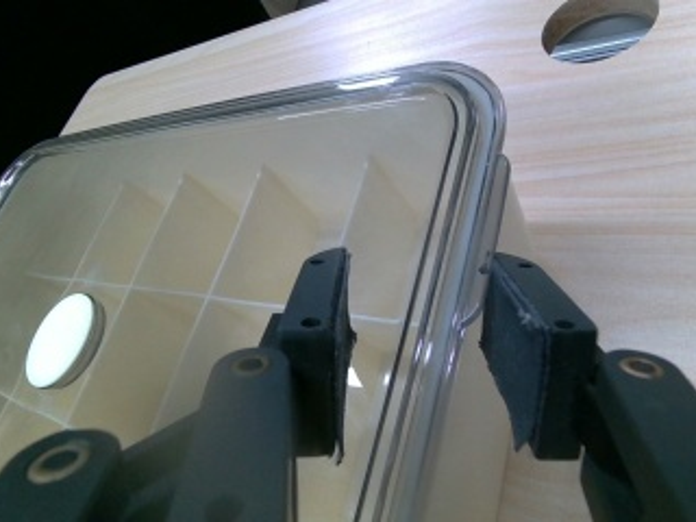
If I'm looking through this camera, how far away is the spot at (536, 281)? The camera sees the spot at (536, 281) at a depth of 8.4 centimeters.
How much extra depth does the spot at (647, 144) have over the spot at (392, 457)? Taking the spot at (392, 457) as the reference, the spot at (647, 144) is farther away by 9.3 centimeters.
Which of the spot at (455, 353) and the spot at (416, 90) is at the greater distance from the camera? Out of the spot at (455, 353) and the spot at (416, 90), the one further from the camera is the spot at (416, 90).
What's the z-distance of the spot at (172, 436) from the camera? Relative to the camera, the spot at (172, 436) sits at a depth of 6.6 centimeters.
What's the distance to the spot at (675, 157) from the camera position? The camera's distance to the spot at (675, 157) comes out to 16.4 centimeters.
